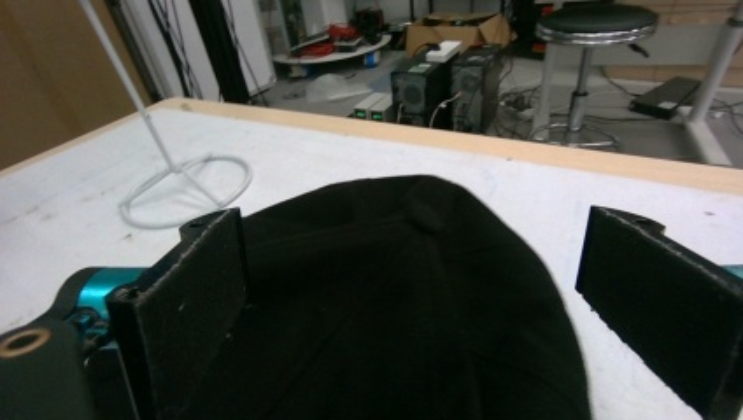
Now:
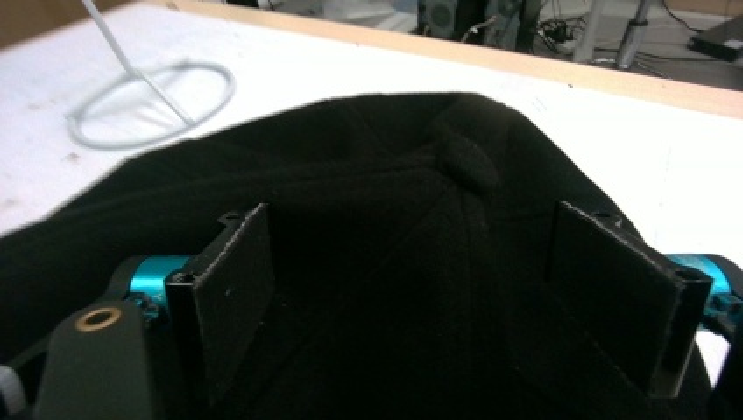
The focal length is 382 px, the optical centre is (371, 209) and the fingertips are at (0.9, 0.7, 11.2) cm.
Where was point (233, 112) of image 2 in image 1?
[253, 194]
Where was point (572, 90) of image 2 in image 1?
[510, 162]
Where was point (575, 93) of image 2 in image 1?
[513, 165]
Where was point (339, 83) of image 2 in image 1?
[334, 166]
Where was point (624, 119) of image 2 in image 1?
[550, 183]
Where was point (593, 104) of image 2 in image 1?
[527, 172]
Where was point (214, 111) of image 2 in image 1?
[238, 194]
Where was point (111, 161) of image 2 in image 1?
[160, 238]
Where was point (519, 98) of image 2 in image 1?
[471, 172]
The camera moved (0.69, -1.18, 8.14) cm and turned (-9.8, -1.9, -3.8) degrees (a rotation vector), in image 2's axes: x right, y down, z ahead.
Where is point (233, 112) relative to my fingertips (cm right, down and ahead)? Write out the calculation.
Same point in image 1: (253, 194)
Lens distortion: small
Corrected for the turn = (253, 194) rotated by (9.8, 1.9, 3.8) degrees = (268, 120)
Disparity in x = 268 - 233 = 35 px
Pixels from centre = 268 - 371 = -103 px
Depth = (focal length * move right - pixels from centre * move ahead) / disparity = (382 * 0.69 - (-103) * 8.14) / 35 = (263.58 - (-838.42)) / 35 = 1102 / 35 = 31.5 cm
Right of the camera = (x - centre x) * depth / focal length = (233 - 371) * 31.5 / 382 = -11.4 cm
Down from the camera = (y - centre y) * depth / focal length = (112 - 209) * 31.5 / 382 = -8.0 cm
From the fingertips = (right, down, depth) - fingertips = (-11.4, -8.0, 31.5) - (0.9, 0.7, 11.2) = (-12.3, -8.7, 20.3) cm
Between the fingers? no
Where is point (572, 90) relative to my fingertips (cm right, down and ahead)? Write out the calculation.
Same point in image 1: (510, 162)
Lens distortion: small
Corrected for the turn = (510, 162) rotated by (9.8, 1.9, 3.8) degrees = (535, 103)
Disparity in x = 535 - 572 = -37 px
Pixels from centre = 535 - 371 = 164 px
Depth = (focal length * move right - pixels from centre * move ahead) / disparity = (382 * 0.69 - 164 * 8.14) / (-37) = (263.58 - 1334.96) / (-37) = -1071.38 / (-37) = 29.0 cm
Right of the camera = (x - centre x) * depth / focal length = (572 - 371) * 29.0 / 382 = 15.3 cm
Down from the camera = (y - centre y) * depth / focal length = (90 - 209) * 29.0 / 382 = -9.0 cm
From the fingertips = (right, down, depth) - fingertips = (15.3, -9.0, 29.0) - (0.9, 0.7, 11.2) = (14.4, -9.7, 17.8) cm
Between the fingers? no
